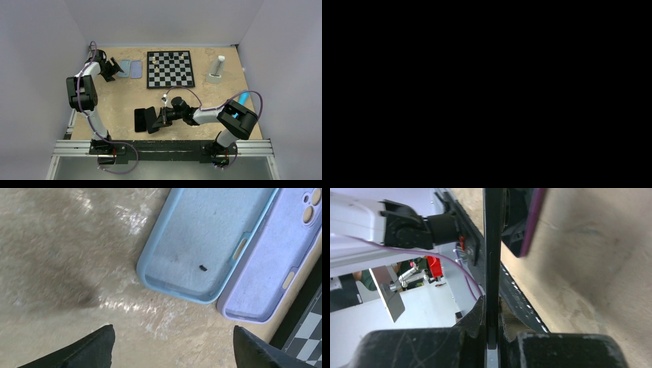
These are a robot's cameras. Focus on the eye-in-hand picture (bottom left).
How far should you strafe to line up with the lilac phone case at pixel x=278, y=252 (mm)? Format: JSON Use signs: + is right. Answer: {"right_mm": 96}
